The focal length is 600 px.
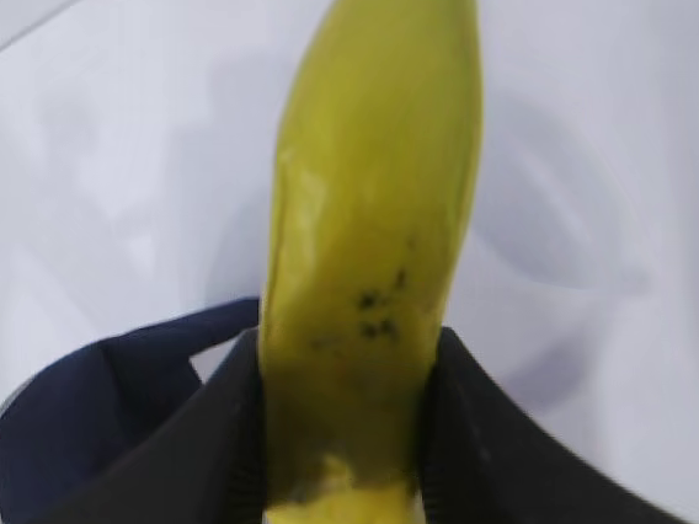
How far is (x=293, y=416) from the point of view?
0.10m

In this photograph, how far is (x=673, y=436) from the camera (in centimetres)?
26.1

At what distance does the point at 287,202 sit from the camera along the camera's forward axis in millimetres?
89

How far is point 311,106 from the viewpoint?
0.09 metres

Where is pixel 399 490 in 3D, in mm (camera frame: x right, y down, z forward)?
(8, 38, 103)

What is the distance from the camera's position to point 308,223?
3.43 inches

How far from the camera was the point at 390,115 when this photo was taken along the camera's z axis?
8.1 centimetres

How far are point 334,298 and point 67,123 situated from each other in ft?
1.70

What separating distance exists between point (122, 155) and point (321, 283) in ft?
1.46

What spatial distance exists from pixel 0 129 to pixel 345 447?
0.64m

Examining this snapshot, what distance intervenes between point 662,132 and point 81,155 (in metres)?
0.46

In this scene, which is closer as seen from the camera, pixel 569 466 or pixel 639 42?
pixel 569 466

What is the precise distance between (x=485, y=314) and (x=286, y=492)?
21.6 centimetres

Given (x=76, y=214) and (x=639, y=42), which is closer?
(x=639, y=42)

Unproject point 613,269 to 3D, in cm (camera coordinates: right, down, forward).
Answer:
(11.6, 0.3, 26.8)

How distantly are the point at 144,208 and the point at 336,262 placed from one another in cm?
42.2

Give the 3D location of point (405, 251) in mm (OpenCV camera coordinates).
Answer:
(8, -2, 87)

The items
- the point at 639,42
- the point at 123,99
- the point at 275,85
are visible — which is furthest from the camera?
the point at 123,99

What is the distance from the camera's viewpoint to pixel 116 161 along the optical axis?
0.49 meters

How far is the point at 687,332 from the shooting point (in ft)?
0.83

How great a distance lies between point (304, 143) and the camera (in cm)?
8.5

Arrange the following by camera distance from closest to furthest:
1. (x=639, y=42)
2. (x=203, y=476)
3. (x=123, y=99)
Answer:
(x=203, y=476) < (x=639, y=42) < (x=123, y=99)

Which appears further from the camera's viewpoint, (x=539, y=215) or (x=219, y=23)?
(x=219, y=23)
